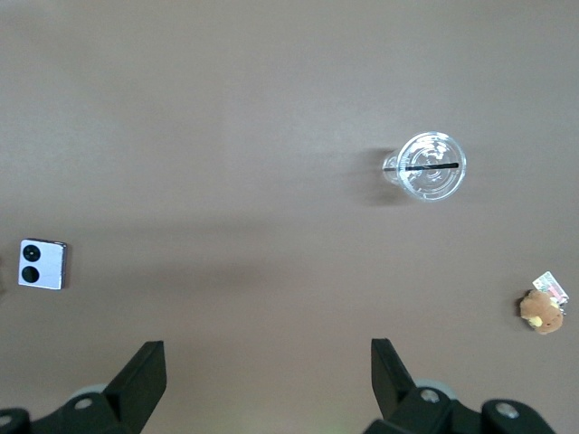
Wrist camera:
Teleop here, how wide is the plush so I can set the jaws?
Something like 3.1 in.

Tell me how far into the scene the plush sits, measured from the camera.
It's roughly 24.9 in from the lens.

